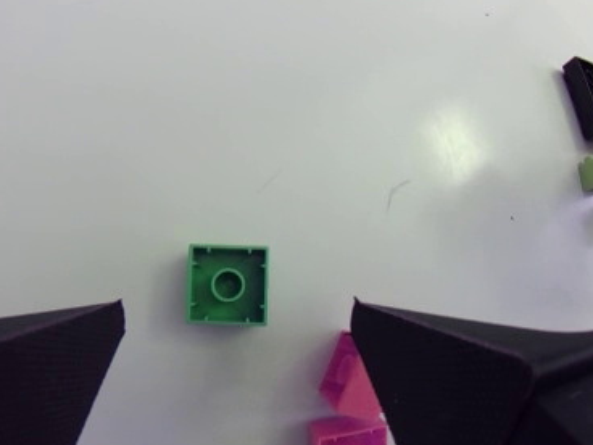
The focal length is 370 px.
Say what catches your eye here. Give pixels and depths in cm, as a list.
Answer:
- small green brick [228, 284]: 14.3 cm

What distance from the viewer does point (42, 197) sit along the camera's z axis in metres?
0.152

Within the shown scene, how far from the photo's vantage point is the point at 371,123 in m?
0.184

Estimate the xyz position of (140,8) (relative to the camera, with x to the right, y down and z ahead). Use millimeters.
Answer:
(-88, -129, 177)

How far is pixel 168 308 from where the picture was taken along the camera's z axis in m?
0.154

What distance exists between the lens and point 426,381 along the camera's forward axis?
0.075 meters

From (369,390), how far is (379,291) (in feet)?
0.170

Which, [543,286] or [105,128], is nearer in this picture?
[105,128]

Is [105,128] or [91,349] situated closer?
[91,349]

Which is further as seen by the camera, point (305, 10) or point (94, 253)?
point (305, 10)

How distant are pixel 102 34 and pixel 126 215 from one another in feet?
0.369

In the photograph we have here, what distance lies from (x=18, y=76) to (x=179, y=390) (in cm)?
20.0

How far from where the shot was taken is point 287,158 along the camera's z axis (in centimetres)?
17.4

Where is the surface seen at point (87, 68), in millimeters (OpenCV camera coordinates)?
(-113, -87, 166)

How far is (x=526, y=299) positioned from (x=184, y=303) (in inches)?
7.47

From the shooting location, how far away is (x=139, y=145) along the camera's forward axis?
16.4 cm

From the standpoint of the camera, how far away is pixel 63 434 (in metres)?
0.062

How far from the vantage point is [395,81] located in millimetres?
192
